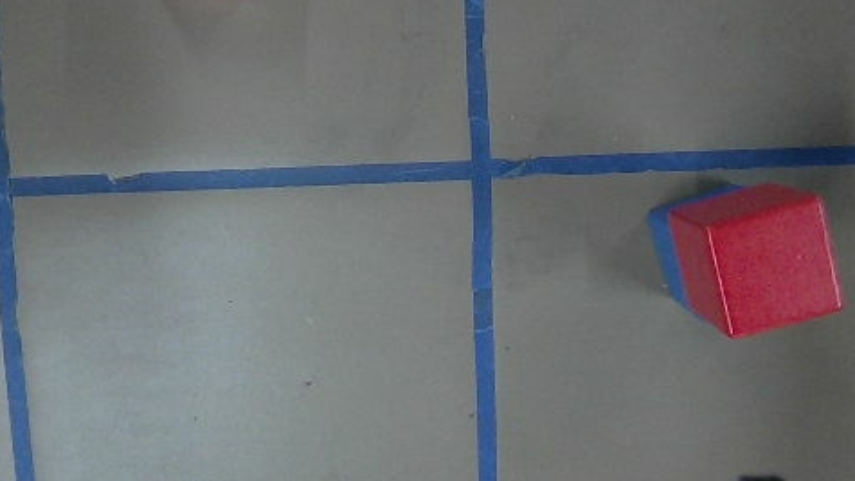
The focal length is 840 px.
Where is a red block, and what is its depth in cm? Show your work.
Location: (756, 253)
Edge pixels: (682, 277), (830, 240)
Span in the image = sqrt((830 - 682)^2 + (277 - 240)^2) = 153 px
Real span: about 6.6 cm
Distance = focal length * real span / span in the image = 840 * 6.6 / 153 = 36.2 cm
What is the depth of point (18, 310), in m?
0.434
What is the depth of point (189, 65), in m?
0.420
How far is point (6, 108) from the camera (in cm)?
42.2
